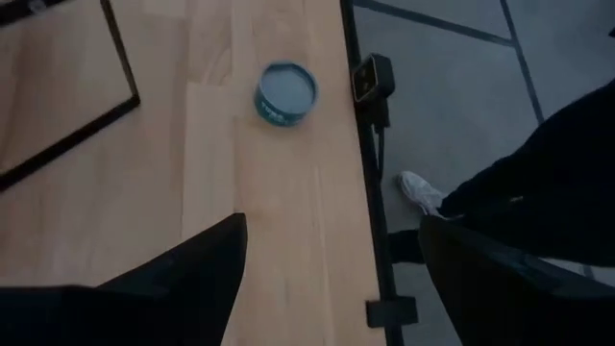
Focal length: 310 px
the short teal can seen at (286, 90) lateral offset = Left: 3.5 centimetres.
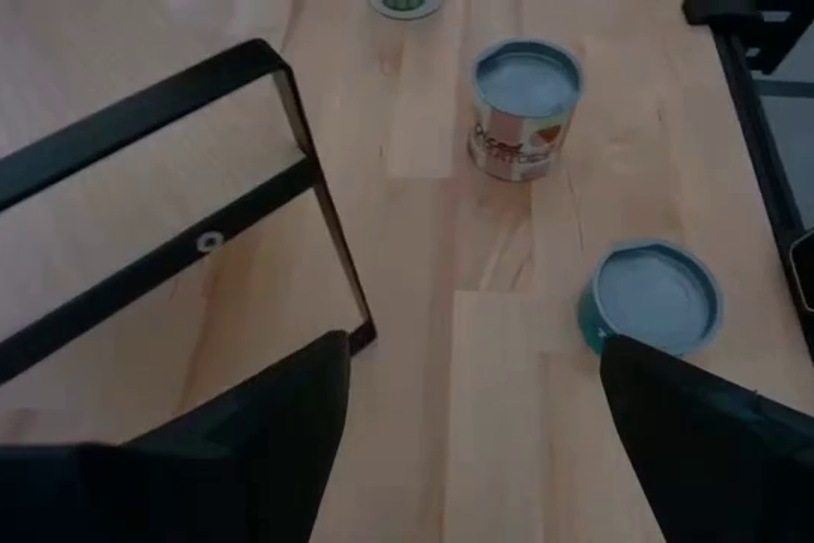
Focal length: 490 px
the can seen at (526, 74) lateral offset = Right: 3.9 centimetres.
